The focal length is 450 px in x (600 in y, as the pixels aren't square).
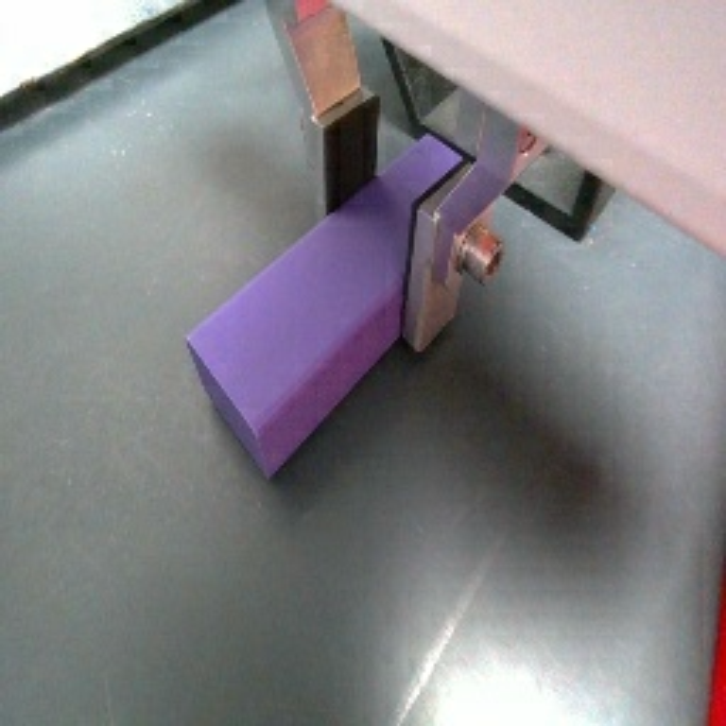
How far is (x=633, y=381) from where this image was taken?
0.450ft

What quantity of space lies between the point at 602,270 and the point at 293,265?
4.36 inches

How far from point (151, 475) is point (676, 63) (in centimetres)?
12.8

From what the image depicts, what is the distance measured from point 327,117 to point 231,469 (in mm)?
87

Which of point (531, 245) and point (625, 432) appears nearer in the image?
point (625, 432)

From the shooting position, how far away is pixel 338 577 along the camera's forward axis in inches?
4.35

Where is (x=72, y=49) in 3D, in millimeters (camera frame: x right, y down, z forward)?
(-138, -116, 215)

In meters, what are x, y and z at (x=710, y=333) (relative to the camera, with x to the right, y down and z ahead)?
(0.118, -0.008, 0.146)

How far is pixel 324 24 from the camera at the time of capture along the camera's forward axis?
127 mm

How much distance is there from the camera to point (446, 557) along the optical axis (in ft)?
0.37

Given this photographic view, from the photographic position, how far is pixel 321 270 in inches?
5.60

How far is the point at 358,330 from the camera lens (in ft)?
0.44

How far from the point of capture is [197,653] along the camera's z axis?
0.336ft

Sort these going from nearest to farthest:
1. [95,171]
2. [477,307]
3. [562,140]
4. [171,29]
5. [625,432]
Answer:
[562,140]
[625,432]
[477,307]
[95,171]
[171,29]

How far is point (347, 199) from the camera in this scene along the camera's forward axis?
0.16 m

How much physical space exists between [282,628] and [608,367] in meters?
0.11

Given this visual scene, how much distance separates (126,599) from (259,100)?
17.7 centimetres

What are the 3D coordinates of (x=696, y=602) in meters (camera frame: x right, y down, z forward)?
(0.083, 0.043, 0.107)

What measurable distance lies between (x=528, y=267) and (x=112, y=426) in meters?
0.14

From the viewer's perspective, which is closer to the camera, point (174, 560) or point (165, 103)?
point (174, 560)

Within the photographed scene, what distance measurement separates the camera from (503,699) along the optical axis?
9.8 cm

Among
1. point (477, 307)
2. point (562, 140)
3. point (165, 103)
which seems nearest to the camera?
point (562, 140)

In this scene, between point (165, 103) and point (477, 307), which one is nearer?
point (477, 307)
